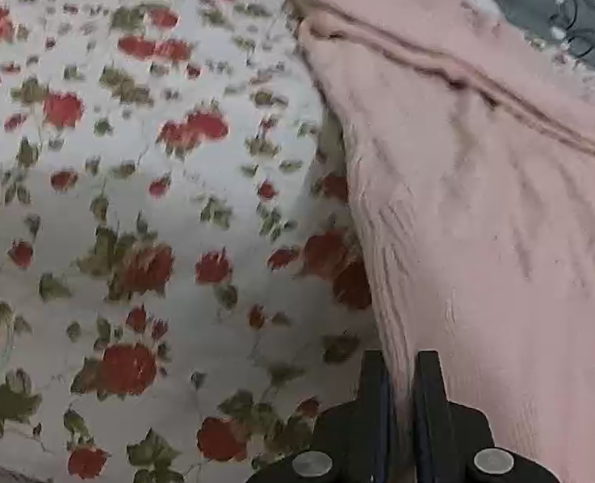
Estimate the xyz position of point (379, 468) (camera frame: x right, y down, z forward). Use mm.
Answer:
(12, 38, 76)

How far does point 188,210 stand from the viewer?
19.4 centimetres

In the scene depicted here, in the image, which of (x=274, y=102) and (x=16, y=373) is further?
(x=274, y=102)

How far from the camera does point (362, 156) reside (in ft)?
0.731

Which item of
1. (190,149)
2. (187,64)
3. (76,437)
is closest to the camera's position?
(76,437)

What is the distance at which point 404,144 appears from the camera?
0.817 ft

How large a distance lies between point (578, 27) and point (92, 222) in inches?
25.93

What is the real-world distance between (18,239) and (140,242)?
0.051 m

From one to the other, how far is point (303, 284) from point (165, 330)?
57mm

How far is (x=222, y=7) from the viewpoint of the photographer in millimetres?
296

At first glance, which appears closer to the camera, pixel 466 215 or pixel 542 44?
pixel 466 215

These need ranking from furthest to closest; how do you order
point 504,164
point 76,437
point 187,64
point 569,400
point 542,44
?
point 542,44 → point 504,164 → point 187,64 → point 569,400 → point 76,437

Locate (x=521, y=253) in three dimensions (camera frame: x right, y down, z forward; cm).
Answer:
(10.8, 0.6, 22.4)

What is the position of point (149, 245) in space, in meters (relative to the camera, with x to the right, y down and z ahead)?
(-0.057, 0.002, 0.186)

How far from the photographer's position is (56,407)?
0.517 ft

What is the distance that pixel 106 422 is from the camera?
0.529 ft

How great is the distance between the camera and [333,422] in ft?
0.301

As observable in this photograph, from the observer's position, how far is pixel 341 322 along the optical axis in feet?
0.642

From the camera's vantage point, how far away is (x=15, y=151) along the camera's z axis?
0.180 meters

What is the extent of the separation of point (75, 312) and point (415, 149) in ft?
0.588

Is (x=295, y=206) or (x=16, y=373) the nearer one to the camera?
(x=16, y=373)

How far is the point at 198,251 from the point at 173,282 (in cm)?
1.5

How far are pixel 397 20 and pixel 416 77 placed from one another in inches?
2.23
